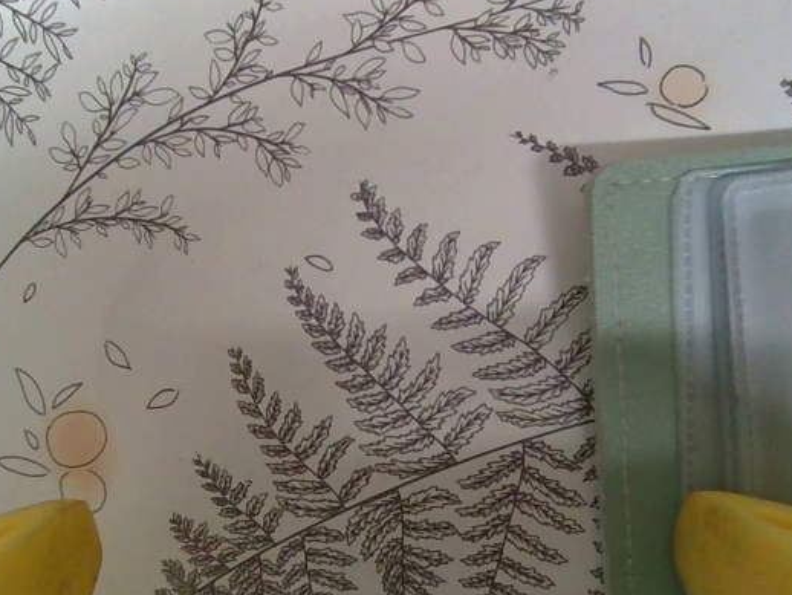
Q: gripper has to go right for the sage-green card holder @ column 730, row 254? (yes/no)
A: Yes
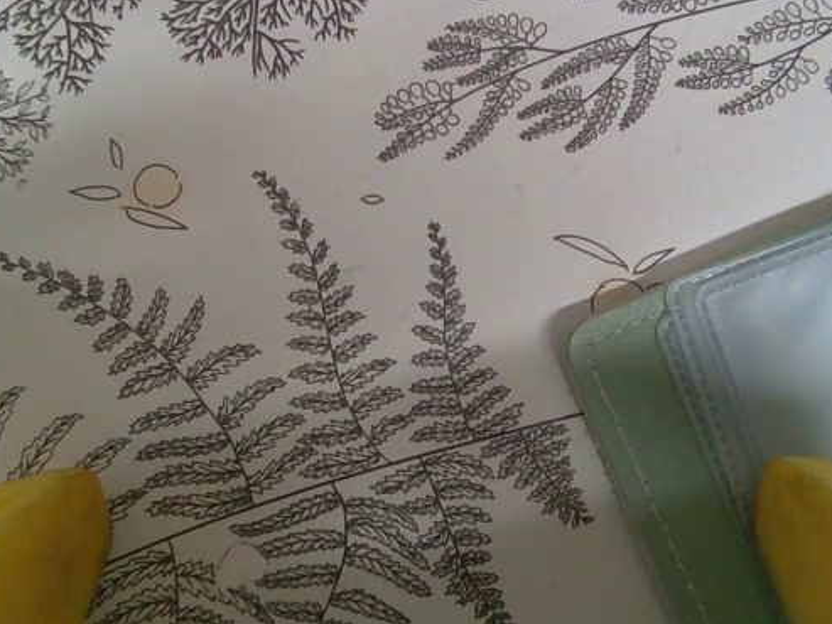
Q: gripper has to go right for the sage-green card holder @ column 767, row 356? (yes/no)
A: Yes
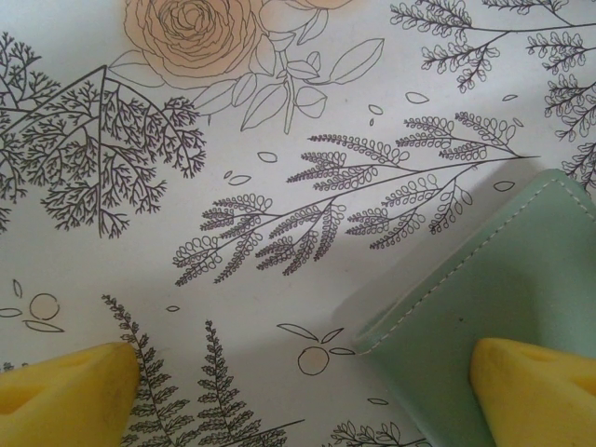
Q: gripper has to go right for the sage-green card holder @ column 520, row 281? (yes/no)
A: Yes
